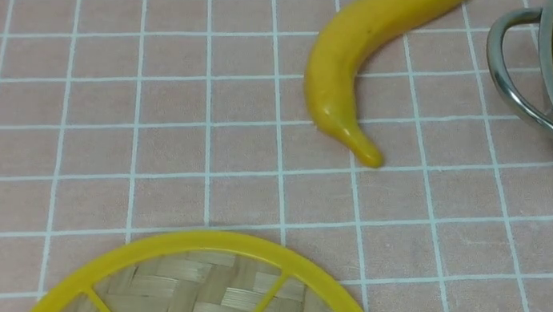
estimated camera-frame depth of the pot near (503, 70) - 40.8cm.
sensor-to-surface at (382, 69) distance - 50.7cm.
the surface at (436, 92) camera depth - 49.7cm.
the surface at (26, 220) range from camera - 44.3cm.
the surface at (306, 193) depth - 45.4cm.
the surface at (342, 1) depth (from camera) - 54.1cm.
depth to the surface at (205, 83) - 50.0cm.
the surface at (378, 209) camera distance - 44.8cm.
